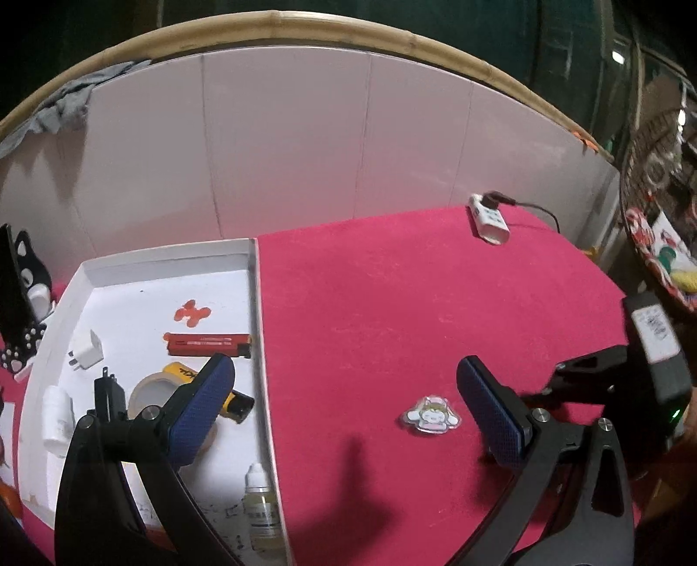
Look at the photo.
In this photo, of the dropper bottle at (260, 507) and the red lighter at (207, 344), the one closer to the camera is the dropper bottle.
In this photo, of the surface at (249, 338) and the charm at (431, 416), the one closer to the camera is the charm at (431, 416).
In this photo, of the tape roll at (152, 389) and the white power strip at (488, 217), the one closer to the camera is the tape roll.
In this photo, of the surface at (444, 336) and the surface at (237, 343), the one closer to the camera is the surface at (237, 343).
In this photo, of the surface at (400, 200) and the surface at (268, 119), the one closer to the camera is the surface at (268, 119).
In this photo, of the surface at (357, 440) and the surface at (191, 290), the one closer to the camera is the surface at (357, 440).
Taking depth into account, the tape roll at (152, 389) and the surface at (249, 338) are 10 cm apart.
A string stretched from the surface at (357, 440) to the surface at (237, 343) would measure 12 cm.
